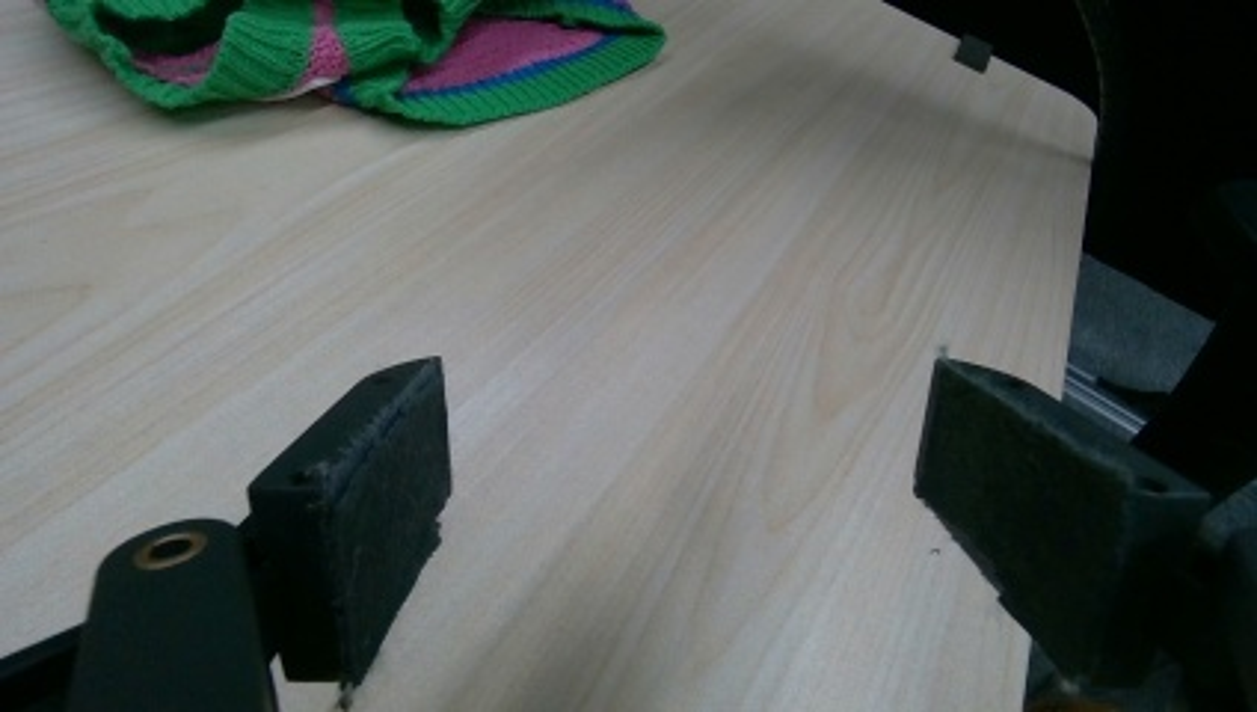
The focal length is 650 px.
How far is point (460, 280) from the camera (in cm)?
18.5
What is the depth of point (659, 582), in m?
0.144
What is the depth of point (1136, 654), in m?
0.064
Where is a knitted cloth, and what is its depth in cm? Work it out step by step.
Location: (455, 63)
Edge pixels: (105, 62), (650, 62)
Apparent size = 650 - 105 = 545 px
Real size ≈ 19.5 cm
Distance from the camera = focal length · real size / apparent size = 650 · 19.5 / 545 = 23.3 cm
